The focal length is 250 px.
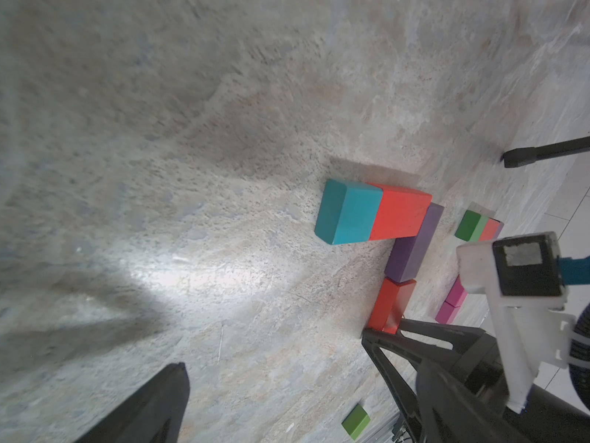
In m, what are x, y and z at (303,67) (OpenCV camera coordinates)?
(0.003, -0.055, 0.098)

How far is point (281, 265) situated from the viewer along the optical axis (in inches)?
5.06

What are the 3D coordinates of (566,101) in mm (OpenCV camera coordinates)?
(365, -151, 326)

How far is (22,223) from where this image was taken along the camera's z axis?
68mm

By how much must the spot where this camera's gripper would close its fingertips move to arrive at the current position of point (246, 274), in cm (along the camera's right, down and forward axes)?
(-2.7, -3.1, 2.5)

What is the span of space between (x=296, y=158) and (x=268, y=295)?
0.223 ft

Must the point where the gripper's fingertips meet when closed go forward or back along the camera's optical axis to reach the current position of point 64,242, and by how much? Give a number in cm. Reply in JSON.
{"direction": "back", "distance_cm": 1.8}

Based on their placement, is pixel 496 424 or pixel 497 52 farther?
pixel 497 52

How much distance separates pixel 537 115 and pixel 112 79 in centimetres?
39.9

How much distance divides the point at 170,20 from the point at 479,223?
0.980ft

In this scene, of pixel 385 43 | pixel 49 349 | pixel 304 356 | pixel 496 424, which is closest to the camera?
pixel 496 424

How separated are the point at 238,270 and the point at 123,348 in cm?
5.0

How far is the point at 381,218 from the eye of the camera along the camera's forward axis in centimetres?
14.1

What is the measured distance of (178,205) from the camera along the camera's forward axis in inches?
3.51

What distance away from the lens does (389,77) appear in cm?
12.5

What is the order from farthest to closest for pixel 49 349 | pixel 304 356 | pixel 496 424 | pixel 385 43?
pixel 304 356 → pixel 385 43 → pixel 49 349 → pixel 496 424

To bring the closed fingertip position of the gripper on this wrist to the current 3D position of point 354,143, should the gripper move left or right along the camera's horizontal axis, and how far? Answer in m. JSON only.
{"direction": "right", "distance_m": 0.027}

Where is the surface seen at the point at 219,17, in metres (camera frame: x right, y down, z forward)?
(-0.022, -0.057, 0.077)

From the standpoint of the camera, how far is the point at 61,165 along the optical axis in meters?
0.069

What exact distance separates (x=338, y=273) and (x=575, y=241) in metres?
0.752

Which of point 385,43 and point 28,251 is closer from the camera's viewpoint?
point 28,251

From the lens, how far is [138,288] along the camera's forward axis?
9.1cm

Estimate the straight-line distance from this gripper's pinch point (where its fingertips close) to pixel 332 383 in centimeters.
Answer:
15.3

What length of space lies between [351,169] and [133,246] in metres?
0.103

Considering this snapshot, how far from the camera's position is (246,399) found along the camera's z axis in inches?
5.97

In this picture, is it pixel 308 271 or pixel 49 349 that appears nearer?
pixel 49 349

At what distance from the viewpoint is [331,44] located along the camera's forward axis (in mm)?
101
